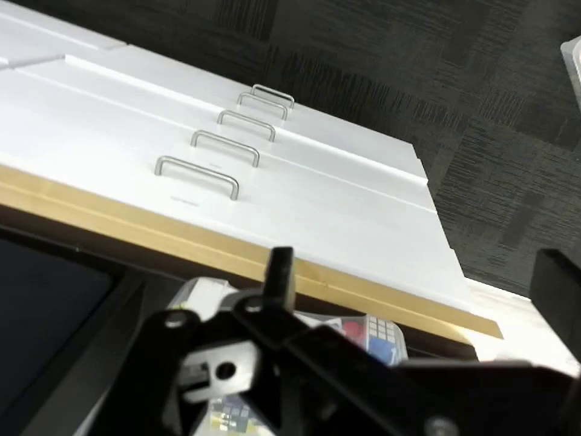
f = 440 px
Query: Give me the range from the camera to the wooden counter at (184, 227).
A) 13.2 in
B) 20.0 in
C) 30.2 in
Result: B
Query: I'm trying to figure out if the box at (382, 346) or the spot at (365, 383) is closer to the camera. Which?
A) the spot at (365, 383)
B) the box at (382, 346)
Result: A
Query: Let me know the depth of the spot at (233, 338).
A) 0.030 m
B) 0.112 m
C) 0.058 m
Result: B
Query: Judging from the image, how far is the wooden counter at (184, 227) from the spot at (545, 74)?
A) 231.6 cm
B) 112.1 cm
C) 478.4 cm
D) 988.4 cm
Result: B
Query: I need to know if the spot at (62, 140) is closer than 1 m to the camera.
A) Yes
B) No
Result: A
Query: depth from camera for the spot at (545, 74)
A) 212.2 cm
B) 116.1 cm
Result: B
